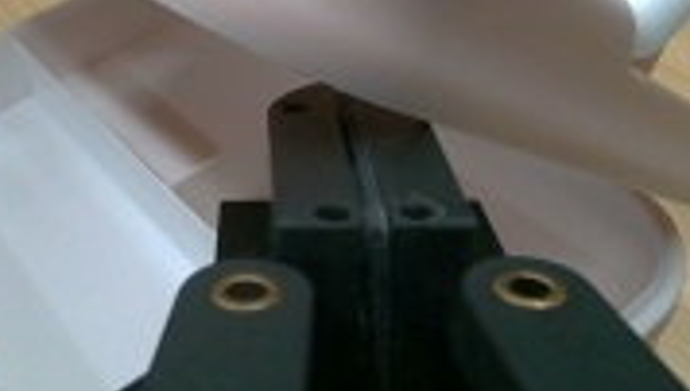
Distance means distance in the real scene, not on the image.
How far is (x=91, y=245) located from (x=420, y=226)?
18.1 cm

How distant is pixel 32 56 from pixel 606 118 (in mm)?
226

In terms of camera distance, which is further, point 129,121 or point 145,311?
point 129,121

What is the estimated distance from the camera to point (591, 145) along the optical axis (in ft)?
0.328

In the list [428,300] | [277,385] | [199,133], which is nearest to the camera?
[277,385]

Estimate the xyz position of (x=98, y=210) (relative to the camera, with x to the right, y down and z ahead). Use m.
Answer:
(-0.074, 0.005, 0.250)

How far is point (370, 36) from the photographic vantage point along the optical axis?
78 millimetres

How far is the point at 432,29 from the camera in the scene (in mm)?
80

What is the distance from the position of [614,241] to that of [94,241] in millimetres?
140

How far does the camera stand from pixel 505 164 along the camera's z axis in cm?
22.8

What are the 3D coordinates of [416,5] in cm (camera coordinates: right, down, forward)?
(0.7, -1.8, 7.8)

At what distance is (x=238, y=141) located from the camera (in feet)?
0.873

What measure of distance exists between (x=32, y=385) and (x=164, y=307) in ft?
0.123

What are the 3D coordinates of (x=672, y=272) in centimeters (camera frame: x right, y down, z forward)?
(6.8, 1.5, 18.5)

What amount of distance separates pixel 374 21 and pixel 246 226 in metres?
0.027

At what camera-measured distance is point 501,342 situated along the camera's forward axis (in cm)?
6.6

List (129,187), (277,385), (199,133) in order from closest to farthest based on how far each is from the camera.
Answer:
(277,385) < (129,187) < (199,133)

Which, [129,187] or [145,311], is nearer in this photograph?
[145,311]

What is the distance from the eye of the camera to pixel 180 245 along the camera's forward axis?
0.231 metres

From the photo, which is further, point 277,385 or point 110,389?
point 110,389

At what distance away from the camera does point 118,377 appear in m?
0.210

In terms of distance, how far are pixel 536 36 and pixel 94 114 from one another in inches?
8.58

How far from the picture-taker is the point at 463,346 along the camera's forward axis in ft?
0.239
